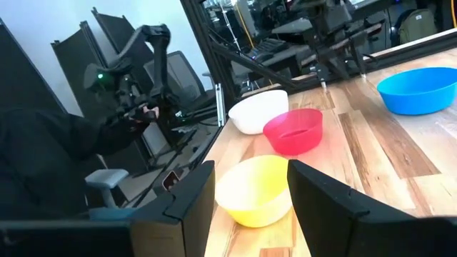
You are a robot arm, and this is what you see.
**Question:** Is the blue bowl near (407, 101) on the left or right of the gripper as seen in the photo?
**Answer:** right

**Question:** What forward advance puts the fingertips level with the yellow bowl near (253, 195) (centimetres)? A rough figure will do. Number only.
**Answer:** 23

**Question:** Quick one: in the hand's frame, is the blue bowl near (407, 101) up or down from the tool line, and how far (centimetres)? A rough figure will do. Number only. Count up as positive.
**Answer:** -4

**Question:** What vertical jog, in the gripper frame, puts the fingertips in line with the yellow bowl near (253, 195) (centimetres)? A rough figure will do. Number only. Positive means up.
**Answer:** -18

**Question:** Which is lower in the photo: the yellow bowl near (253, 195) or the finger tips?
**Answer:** the yellow bowl near (253, 195)

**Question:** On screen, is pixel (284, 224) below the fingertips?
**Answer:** yes

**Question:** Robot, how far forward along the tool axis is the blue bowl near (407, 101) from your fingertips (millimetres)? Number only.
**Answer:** 288

